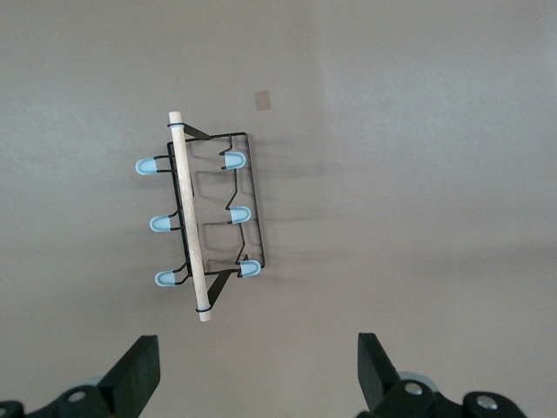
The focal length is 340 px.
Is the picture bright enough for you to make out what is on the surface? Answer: Yes, the lighting is soft but bright enough to see things clearly.
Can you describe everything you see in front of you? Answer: A black wire rack with light blue tips on its prongs is on a plain greyish-beige surface, with a pale rod lying along it. There is a small brownish square mark nearby. My two black gripper fingers reach in from the bottom corners of the view.
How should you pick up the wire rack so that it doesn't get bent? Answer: Grip its frame gently
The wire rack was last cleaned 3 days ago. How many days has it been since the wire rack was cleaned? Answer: It has been 3 days since the wire rack was cleaned.
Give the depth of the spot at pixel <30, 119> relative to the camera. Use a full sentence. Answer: The distance between the lens and the spot at pixel <30, 119> is 54.8 cm.
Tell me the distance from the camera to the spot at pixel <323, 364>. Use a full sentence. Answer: The depth at the spot at pixel <323, 364> is 59.9 cm.
